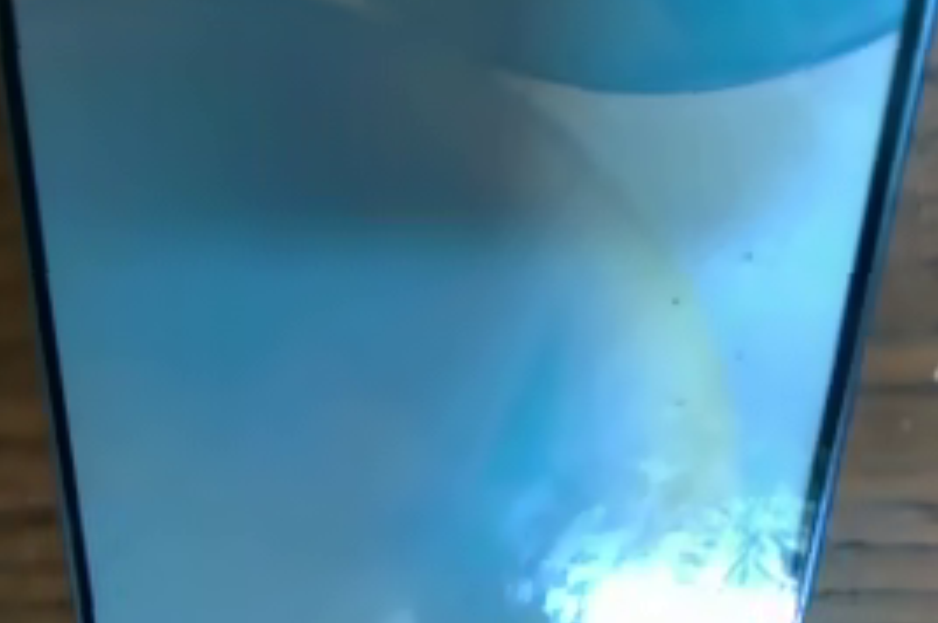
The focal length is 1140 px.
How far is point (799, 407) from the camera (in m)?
0.104
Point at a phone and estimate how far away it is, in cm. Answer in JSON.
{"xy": [463, 82], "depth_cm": 8.9}
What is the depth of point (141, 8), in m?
0.088
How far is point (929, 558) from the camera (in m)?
0.122
